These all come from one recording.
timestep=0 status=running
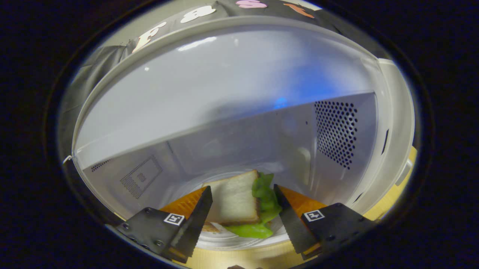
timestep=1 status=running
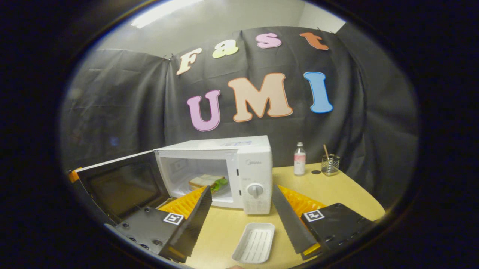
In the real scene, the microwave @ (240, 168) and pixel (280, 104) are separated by 21 inches, point to point.
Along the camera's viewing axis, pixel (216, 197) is 14 inches out.
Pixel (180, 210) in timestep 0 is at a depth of 3 inches.
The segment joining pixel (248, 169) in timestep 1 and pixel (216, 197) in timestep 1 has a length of 8 inches.
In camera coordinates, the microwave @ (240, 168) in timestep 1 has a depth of 10 inches.
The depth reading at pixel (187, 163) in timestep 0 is 15 inches.
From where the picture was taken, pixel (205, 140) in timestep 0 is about 15 inches away.
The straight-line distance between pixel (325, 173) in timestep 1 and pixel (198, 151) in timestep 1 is 22 inches.
